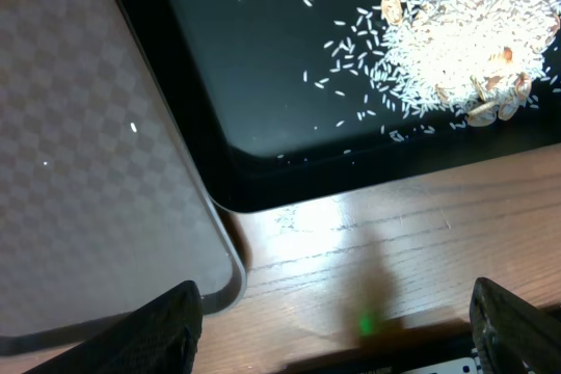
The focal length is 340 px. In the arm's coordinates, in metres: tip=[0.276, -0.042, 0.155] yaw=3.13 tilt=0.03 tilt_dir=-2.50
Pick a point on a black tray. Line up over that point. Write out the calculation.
Black tray: pixel (257, 37)
Where the gripper would land: (324, 142)
Gap right in the picture ≈ -0.044 m
Gap up in the picture ≈ 0.070 m
Picture right, in the arm's axes = (cos(yaw), sin(yaw)) = (cos(3.13), sin(3.13)) = (-1.000, 0.012)
Picture up, in the arm's axes = (-sin(yaw), cos(yaw)) = (-0.012, -1.000)
Move = gap right * picture right + gap up * picture up = -0.044 * (-1.000, 0.012) + 0.070 * (-0.012, -1.000) = (0.043, -0.071) m
Goal = tip + move = (0.276, -0.042) + (0.043, -0.071) = (0.319, -0.113) m
Distance to move = sqrt(0.043^2 + (-0.071)^2) = 0.083 m
Lined up already (within 0.02 m)? 0.083 >= 0.02, so no
